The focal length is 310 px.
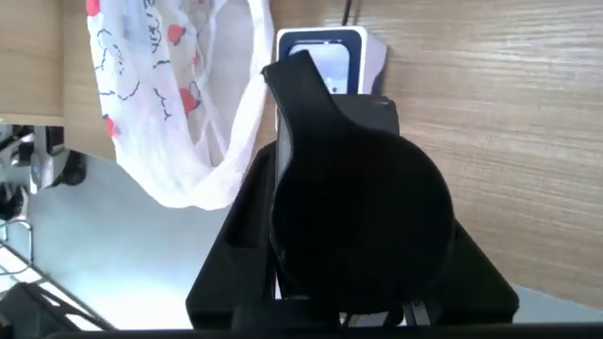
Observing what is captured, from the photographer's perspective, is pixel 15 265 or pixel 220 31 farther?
pixel 15 265

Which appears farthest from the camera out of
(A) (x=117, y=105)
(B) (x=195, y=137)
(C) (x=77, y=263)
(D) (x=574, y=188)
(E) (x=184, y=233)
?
(C) (x=77, y=263)

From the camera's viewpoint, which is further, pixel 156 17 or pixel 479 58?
pixel 156 17

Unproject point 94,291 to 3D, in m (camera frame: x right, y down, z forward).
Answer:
(-1.317, 0.803, 1.978)

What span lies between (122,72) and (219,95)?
118mm

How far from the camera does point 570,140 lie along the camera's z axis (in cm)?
24.9

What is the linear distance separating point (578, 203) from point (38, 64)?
853 mm

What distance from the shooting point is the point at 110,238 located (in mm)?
1855

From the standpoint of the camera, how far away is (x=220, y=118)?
423mm

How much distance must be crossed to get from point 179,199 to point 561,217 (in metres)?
0.359

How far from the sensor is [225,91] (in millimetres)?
418

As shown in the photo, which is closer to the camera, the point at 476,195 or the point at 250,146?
the point at 476,195

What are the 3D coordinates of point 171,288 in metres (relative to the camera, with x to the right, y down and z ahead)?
(-0.669, 0.636, 1.607)

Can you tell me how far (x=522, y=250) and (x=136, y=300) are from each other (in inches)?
78.90

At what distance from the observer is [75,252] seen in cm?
207.2

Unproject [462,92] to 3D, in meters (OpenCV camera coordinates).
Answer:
(0.149, -0.068, 0.281)

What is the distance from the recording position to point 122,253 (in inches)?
70.98

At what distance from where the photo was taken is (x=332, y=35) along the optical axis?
27.4 centimetres

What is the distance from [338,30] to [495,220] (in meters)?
0.223

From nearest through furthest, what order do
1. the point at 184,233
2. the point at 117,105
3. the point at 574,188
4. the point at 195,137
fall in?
1. the point at 574,188
2. the point at 117,105
3. the point at 195,137
4. the point at 184,233

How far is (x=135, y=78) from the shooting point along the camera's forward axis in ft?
1.220

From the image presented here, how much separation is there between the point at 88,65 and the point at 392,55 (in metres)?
0.564

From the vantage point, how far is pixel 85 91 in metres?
0.588
